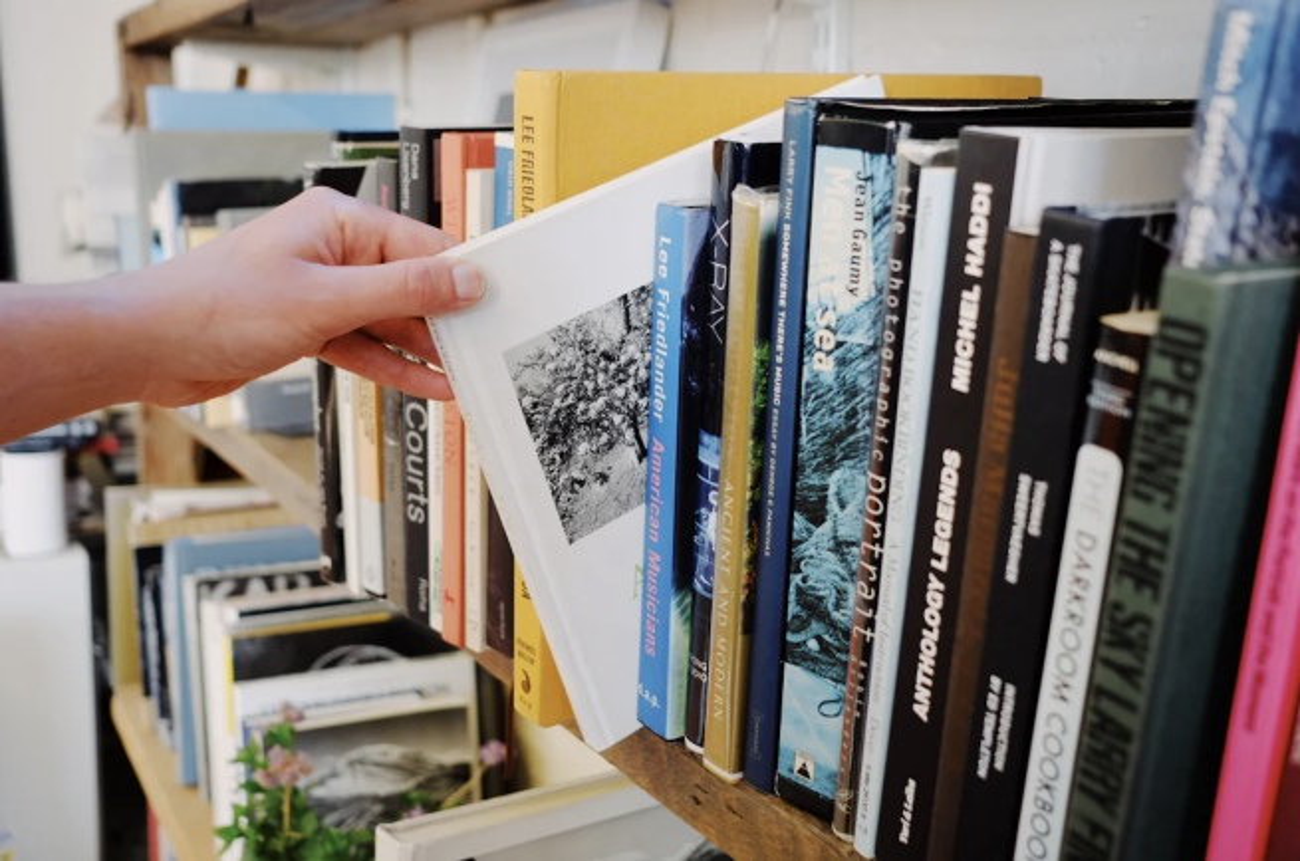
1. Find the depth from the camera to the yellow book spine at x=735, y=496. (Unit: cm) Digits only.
71
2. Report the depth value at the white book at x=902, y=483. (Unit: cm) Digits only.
63
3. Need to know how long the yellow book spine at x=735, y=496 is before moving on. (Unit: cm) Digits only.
26
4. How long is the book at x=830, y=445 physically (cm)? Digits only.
29
